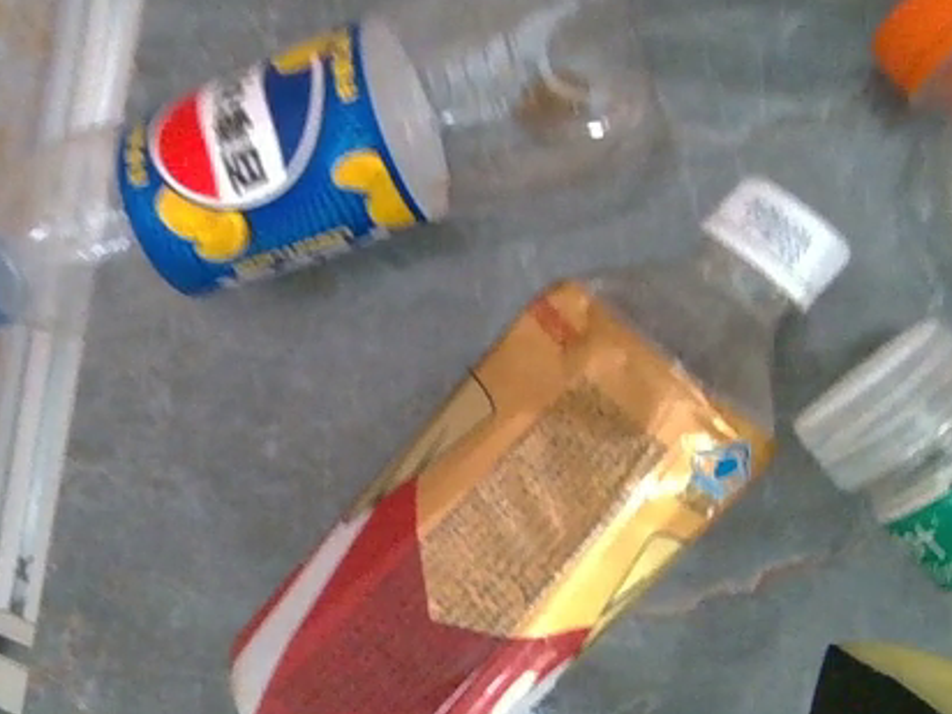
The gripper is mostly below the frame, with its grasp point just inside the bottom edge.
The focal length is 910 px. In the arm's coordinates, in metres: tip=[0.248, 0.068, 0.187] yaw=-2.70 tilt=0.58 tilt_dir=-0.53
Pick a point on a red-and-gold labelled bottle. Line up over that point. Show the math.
Red-and-gold labelled bottle: at (502, 525)
Going straight down, the gripper lands at: (549, 515)
Offset right in the picture ~ -0.011 m
Offset up in the picture ~ -0.002 m
Picture right, in the arm's axes = (cos(yaw), sin(yaw)) = (cos(-2.70), sin(-2.70)) = (-0.904, -0.427)
Picture up, in the arm's axes = (-sin(yaw), cos(yaw)) = (0.427, -0.904)
Move = offset right * picture right + offset up * picture up = -0.011 * (-0.904, -0.427) + (-0.002) * (0.427, -0.904) = (0.009, 0.007) m
Goal = tip + move = (0.248, 0.068) + (0.009, 0.007) = (0.257, 0.075) m
Distance to move = sqrt(0.009**2 + 0.007**2) = 0.011 m
Lined up to begin with (within 0.02 m)? 0.011 < 0.02, so yes
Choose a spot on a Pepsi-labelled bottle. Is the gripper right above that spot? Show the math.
Pepsi-labelled bottle: at (296, 155)
Going straight down, the gripper lands at: (549, 515)
Offset right in the picture ~ -0.063 m
Offset up in the picture ~ 0.087 m
Picture right, in the arm's axes = (cos(yaw), sin(yaw)) = (cos(-2.70), sin(-2.70)) = (-0.904, -0.427)
Picture up, in the arm's axes = (-sin(yaw), cos(yaw)) = (0.427, -0.904)
Move = offset right * picture right + offset up * picture up = -0.063 * (-0.904, -0.427) + 0.087 * (0.427, -0.904) = (0.094, -0.052) m
Goal = tip + move = (0.248, 0.068) + (0.094, -0.052) = (0.342, 0.016) m
Distance to move = sqrt(0.094**2 + (-0.052)**2) = 0.107 m
Lined up (within 0.02 m)? 0.107 >= 0.02, so no
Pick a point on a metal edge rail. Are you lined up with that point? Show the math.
Metal edge rail: at (105, 40)
Going straight down, the gripper lands at: (549, 515)
Offset right in the picture ~ -0.178 m
Offset up in the picture ~ 0.160 m
Picture right, in the arm's axes = (cos(yaw), sin(yaw)) = (cos(-2.70), sin(-2.70)) = (-0.904, -0.427)
Picture up, in the arm's axes = (-sin(yaw), cos(yaw)) = (0.427, -0.904)
Move = offset right * picture right + offset up * picture up = -0.178 * (-0.904, -0.427) + 0.160 * (0.427, -0.904) = (0.229, -0.069) m
Goal = tip + move = (0.248, 0.068) + (0.229, -0.069) = (0.477, -0.001) m
Distance to move = sqrt(0.229**2 + (-0.069)**2) = 0.239 m
Lined up (within 0.02 m)? 0.239 >= 0.02, so no
